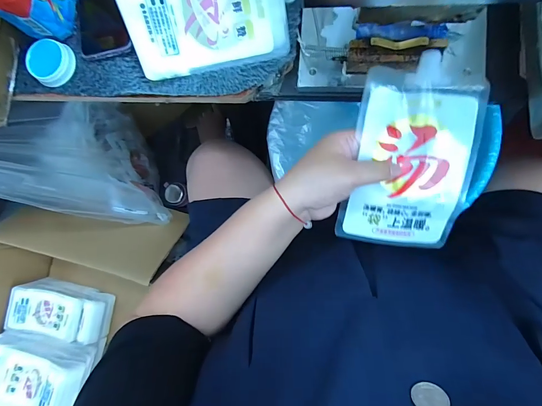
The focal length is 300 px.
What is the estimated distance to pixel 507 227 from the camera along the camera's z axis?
0.468 meters

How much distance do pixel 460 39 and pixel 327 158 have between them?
0.237 m

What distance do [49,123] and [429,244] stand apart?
0.757 meters

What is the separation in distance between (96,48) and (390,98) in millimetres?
399

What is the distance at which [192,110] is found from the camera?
970mm

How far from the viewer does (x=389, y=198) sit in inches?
12.88

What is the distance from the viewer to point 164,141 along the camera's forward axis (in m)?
0.985

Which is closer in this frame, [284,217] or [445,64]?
[284,217]

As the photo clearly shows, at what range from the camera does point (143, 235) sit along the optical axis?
0.968 m

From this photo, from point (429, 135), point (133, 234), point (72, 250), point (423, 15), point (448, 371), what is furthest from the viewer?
point (133, 234)

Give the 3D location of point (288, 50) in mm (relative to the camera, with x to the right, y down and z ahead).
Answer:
(21, -192, 380)

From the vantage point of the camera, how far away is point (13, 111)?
585 mm

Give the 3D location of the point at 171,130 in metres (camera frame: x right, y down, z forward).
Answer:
(-0.327, -0.239, 1.001)

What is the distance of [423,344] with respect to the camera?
10.11 inches

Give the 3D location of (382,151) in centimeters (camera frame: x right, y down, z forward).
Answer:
(11.9, -5.5, 32.5)

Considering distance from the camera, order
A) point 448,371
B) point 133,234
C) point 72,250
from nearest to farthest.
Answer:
1. point 448,371
2. point 72,250
3. point 133,234

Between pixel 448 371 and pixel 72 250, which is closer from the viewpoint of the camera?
pixel 448 371

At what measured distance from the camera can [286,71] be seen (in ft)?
1.287

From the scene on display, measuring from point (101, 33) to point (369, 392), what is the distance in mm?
586

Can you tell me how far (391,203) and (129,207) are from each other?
0.634 metres

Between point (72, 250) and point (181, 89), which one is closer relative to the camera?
point (181, 89)

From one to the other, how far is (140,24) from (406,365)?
1.495ft

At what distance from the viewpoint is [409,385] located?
231 millimetres
